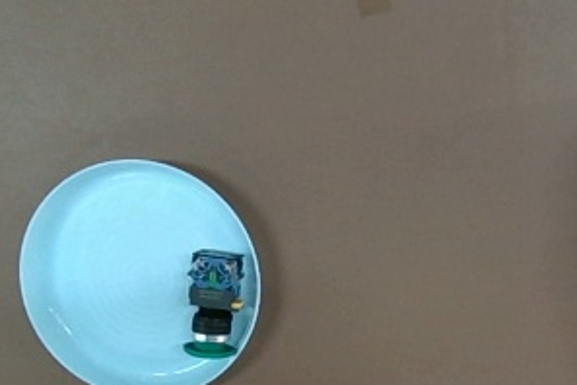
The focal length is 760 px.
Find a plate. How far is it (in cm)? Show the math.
Location: (111, 238)
Endpoints: (20, 279), (259, 279)
Apparent size = 259 - 20 = 239 px
Actual size ≈ 18.6 cm
Depth = focal length · actual size / apparent size = 760 · 18.6 / 239 = 59.1 cm
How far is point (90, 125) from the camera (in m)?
0.566
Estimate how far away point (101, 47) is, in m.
0.554
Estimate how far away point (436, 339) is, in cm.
58.5
